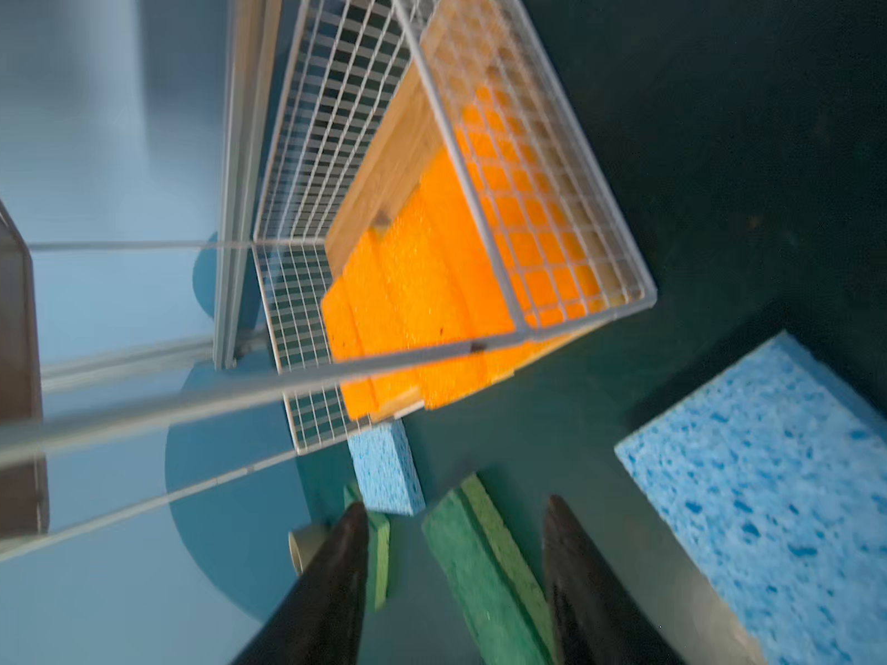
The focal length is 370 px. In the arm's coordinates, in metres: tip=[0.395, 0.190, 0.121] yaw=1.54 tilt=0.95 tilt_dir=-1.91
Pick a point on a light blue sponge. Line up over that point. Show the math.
Light blue sponge: at (819, 520)
Where the gripper would land: (654, 407)
Offset right in the picture ≈ 0.054 m
Offset up in the picture ≈ -0.010 m
Picture right, in the arm's axes = (cos(yaw), sin(yaw)) = (cos(1.54), sin(1.54)) = (0.031, 1.000)
Picture up, in the arm's axes = (-sin(yaw), cos(yaw)) = (-1.000, 0.031)
Move = offset right · picture right + offset up · picture up = 0.054 · (0.031, 1.000) + (-0.010) · (-1.000, 0.031) = (0.012, 0.054) m
Target = tip + move = (0.395, 0.190) + (0.012, 0.054) = (0.407, 0.244) m
Distance to move = √(0.012² + 0.054²) = 0.055 m
Lined up to begin with (within 0.02 m)? 0.055 ≥ 0.02, so no
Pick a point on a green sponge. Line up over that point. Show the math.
Green sponge: at (494, 587)
Where the gripper would land: (654, 407)
Offset right in the picture ≈ -0.071 m
Offset up in the picture ≈ -0.135 m
Picture right, in the arm's axes = (cos(yaw), sin(yaw)) = (cos(1.54), sin(1.54)) = (0.031, 1.000)
Picture up, in the arm's axes = (-sin(yaw), cos(yaw)) = (-1.000, 0.031)
Move = offset right · picture right + offset up · picture up = -0.071 · (0.031, 1.000) + (-0.135) · (-1.000, 0.031) = (0.133, -0.075) m
Target = tip + move = (0.395, 0.190) + (0.133, -0.075) = (0.528, 0.115) m
Distance to move = √(0.133² + (-0.075)²) = 0.153 m
Lined up to begin with (within 0.02 m)? 0.153 ≥ 0.02, so no
